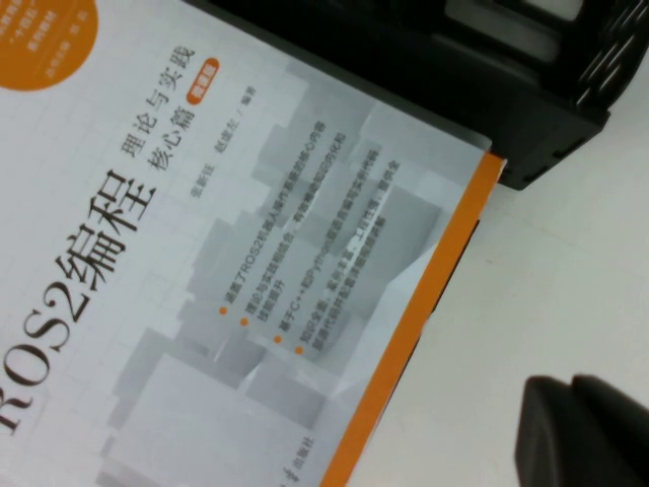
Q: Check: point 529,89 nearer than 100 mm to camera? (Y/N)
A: N
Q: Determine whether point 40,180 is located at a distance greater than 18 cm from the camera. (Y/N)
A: Y
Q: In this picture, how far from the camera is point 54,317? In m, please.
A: ~0.221 m
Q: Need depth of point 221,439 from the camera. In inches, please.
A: ~8.5 in
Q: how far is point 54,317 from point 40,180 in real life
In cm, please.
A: ~5.1 cm
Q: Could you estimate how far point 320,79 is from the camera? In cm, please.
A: ~23.1 cm
